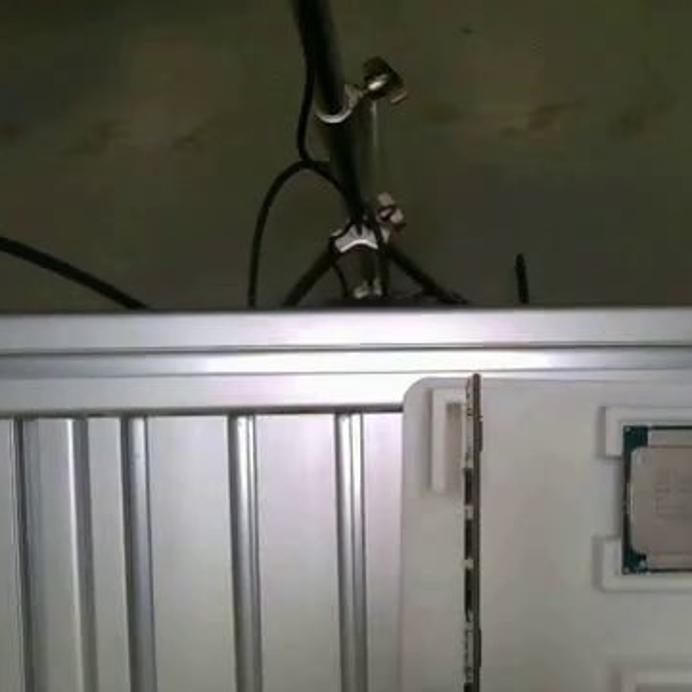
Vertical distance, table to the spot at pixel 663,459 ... 0.024 m
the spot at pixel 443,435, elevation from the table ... 0.028 m
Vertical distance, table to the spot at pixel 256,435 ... 0.000 m
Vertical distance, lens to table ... 0.281 m
